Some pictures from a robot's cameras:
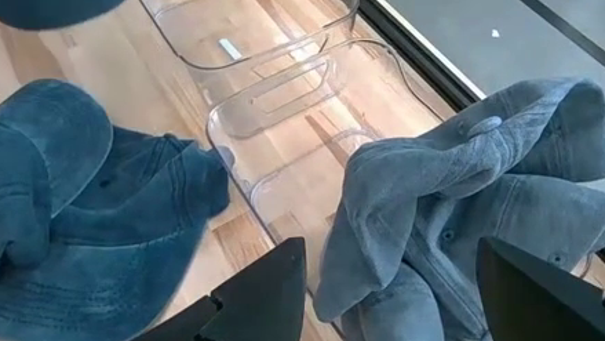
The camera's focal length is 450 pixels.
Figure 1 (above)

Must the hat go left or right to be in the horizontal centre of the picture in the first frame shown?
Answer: right
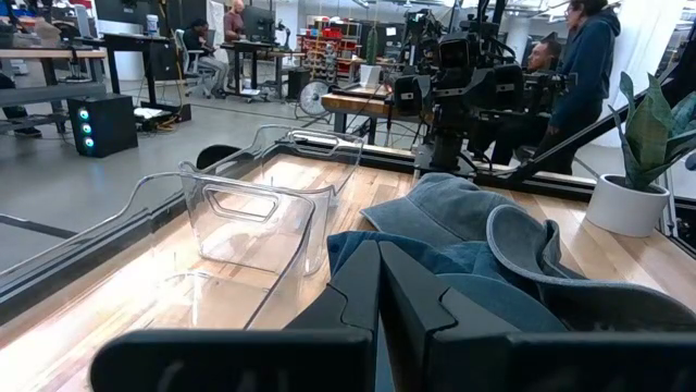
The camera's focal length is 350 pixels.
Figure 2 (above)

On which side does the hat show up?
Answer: right
